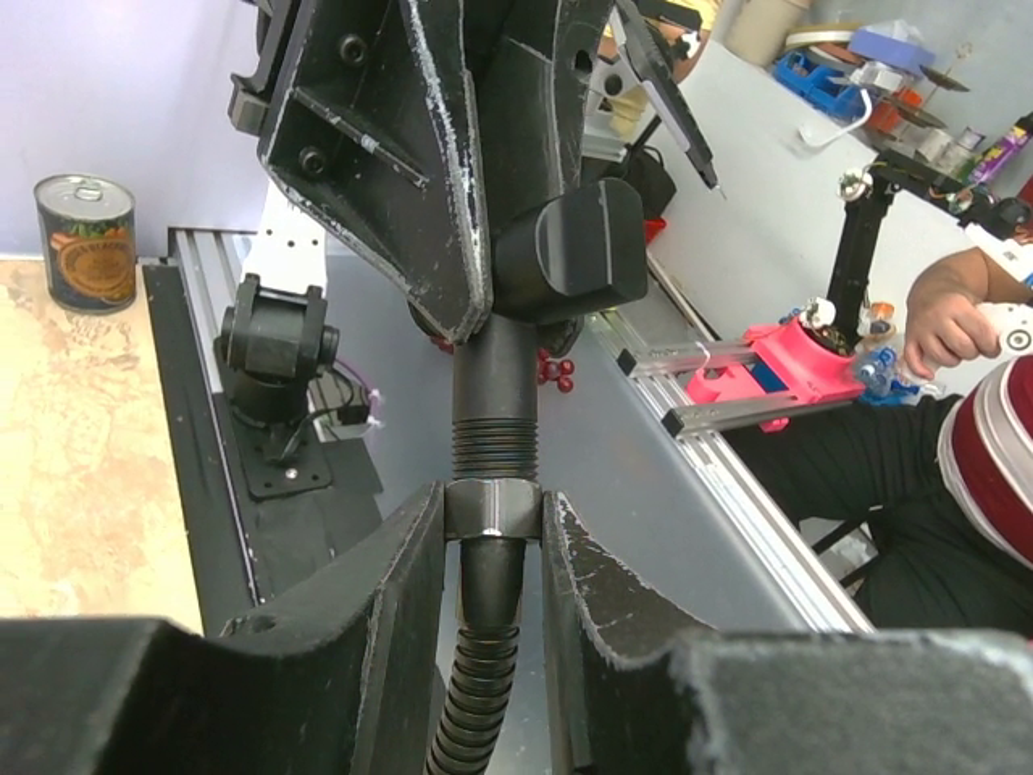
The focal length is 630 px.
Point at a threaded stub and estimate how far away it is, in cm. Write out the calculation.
Pixel: (493, 430)
Opposite edges: (454, 448), (536, 448)
Size in pixels = 536 - 454 = 82 px
Real size ≈ 1.8 cm
Distance = focal length × real size / size in pixels = 630 × 1.8 / 82 = 13.8 cm
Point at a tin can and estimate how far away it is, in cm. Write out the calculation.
Pixel: (86, 242)
Opposite edges: (83, 175), (88, 313)
Size in pixels = √((88 - 83)² + (313 - 175)²) = 138 px
Real size ≈ 12.7 cm
Distance = focal length × real size / size in pixels = 630 × 12.7 / 138 = 58.0 cm
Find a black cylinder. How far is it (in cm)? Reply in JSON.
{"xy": [568, 246], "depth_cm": 12.3}
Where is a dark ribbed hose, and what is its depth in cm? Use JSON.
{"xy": [476, 699], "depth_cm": 12.5}
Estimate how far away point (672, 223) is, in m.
2.830
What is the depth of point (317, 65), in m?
0.153
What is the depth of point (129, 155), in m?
0.647
